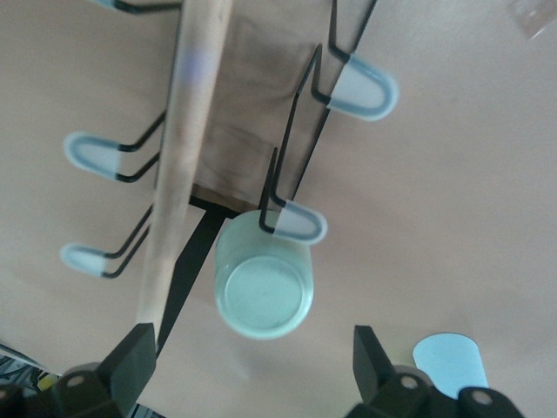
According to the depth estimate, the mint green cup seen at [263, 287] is 20 cm from the camera.
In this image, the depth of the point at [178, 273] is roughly 25 cm.
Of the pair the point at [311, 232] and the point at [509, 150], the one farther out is the point at [509, 150].
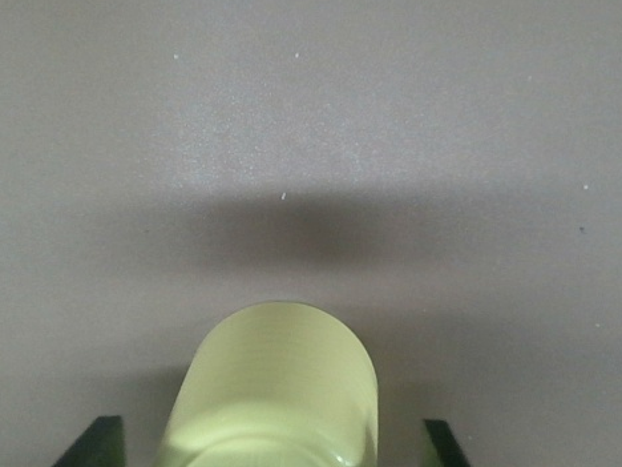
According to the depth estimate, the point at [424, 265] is 20 cm from the camera.
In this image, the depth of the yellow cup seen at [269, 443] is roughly 12 cm.
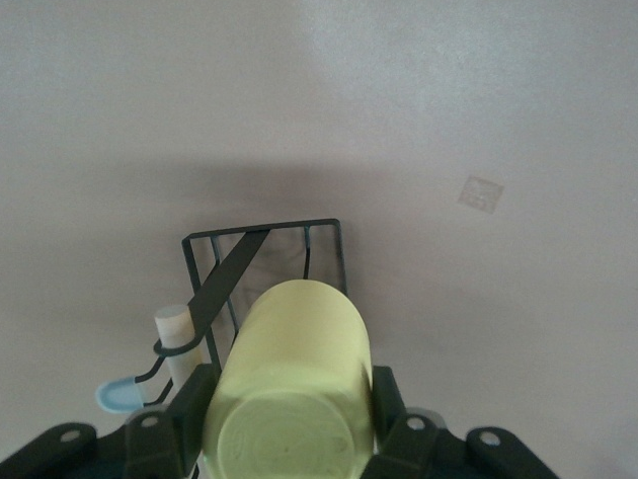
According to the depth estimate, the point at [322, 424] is 12 cm from the camera.
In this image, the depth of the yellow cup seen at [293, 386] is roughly 12 cm.
